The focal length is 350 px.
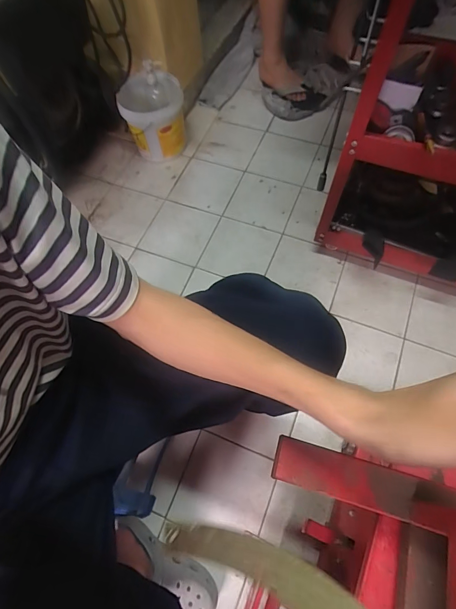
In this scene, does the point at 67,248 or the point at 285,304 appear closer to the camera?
the point at 67,248

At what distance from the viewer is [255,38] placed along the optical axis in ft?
4.553

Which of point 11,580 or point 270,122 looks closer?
point 11,580

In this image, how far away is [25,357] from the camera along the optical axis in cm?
38.1

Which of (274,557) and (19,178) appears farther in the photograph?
(19,178)

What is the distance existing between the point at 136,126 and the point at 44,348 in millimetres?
933

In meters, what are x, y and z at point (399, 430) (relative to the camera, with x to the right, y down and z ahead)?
(0.095, 0.069, 0.193)

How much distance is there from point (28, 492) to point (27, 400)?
0.443 feet

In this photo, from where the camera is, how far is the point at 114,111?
114.5 centimetres

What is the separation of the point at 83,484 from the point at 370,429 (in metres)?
0.398

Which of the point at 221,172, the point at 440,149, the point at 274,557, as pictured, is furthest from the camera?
the point at 221,172

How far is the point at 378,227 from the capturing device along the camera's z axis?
0.929 metres

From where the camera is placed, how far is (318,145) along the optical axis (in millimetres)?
1226

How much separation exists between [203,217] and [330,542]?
35.93 inches

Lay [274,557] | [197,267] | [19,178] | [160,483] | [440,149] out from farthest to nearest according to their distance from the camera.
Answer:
[197,267], [160,483], [440,149], [19,178], [274,557]

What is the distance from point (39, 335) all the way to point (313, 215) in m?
0.922

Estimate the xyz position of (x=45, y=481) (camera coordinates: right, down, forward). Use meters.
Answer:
(-0.232, 0.225, 0.444)

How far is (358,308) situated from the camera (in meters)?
0.977

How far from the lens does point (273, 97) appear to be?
1.288 metres

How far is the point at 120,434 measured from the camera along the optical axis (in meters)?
0.475

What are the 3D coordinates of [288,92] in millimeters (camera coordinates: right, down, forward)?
(225, -794, 1313)

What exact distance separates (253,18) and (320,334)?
1.648 metres

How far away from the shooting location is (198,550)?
20.8 centimetres
